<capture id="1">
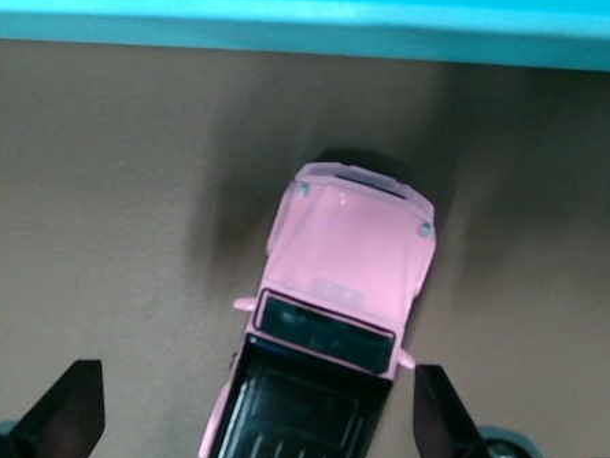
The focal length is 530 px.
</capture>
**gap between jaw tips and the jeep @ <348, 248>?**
about 4.8cm

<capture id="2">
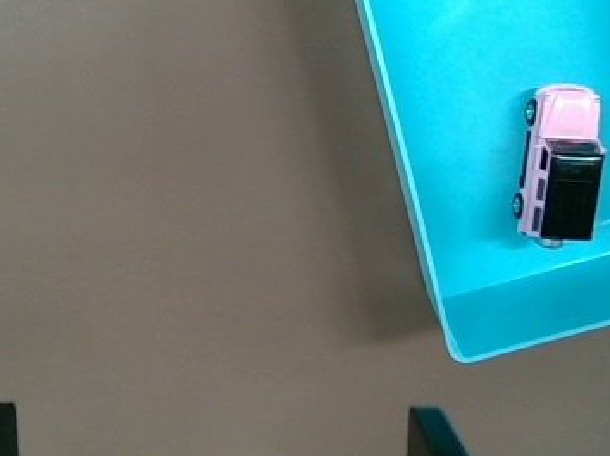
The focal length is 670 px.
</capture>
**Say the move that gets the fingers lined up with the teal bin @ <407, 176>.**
11.9cm to the right, 2.5cm up

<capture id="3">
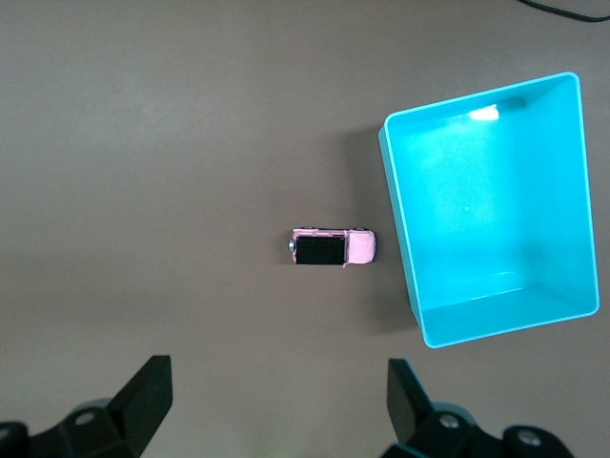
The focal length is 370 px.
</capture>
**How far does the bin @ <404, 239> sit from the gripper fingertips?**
about 38.8cm

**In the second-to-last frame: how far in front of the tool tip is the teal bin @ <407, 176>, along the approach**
about 32.4cm

